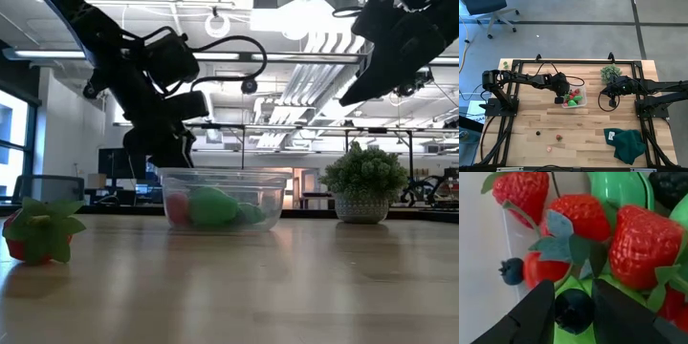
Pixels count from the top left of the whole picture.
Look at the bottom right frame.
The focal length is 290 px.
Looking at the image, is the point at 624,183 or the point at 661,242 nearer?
the point at 661,242

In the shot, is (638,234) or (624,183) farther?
(624,183)

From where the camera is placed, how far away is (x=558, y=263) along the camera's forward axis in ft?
0.43

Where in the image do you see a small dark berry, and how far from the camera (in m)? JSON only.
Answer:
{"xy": [574, 310], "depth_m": 0.097}

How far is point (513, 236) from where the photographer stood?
171mm

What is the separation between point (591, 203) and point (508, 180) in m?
0.05

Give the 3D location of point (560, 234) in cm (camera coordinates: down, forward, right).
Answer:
(-1.0, 12.3, -0.6)

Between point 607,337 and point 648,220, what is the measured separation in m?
0.05

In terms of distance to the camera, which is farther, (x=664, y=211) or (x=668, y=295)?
(x=664, y=211)

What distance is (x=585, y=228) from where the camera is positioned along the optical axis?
125 mm

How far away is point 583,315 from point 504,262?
0.08 metres

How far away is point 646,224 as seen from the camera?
11.6 centimetres

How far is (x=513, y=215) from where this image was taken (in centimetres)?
16.4

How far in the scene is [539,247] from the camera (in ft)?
0.42

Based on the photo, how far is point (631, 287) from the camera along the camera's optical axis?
4.73 inches

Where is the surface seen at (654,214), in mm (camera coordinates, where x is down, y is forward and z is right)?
(-18, 120, 33)

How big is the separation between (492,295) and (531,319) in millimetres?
101

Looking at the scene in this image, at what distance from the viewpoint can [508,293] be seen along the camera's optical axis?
16.5cm
